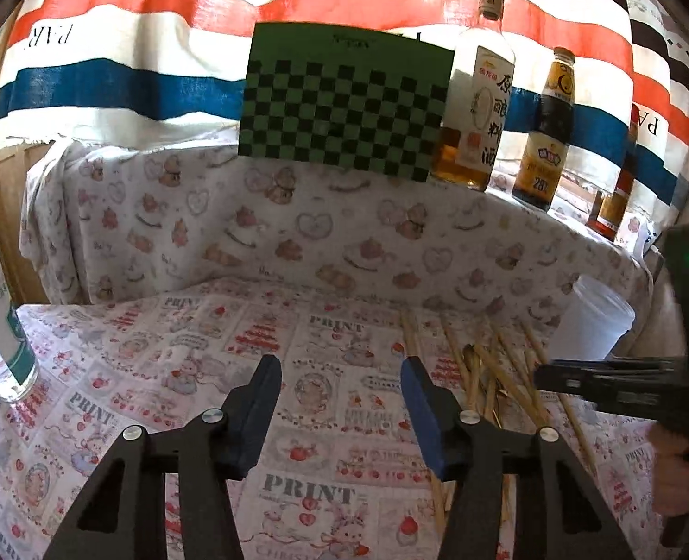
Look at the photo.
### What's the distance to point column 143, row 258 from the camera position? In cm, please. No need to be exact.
30 centimeters

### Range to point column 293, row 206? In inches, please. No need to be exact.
10 inches

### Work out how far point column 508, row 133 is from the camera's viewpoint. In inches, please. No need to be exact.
11 inches

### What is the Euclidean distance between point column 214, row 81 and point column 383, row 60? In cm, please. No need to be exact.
19 centimeters

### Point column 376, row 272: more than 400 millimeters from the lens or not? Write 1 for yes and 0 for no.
0

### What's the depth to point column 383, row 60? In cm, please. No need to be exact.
18 centimeters

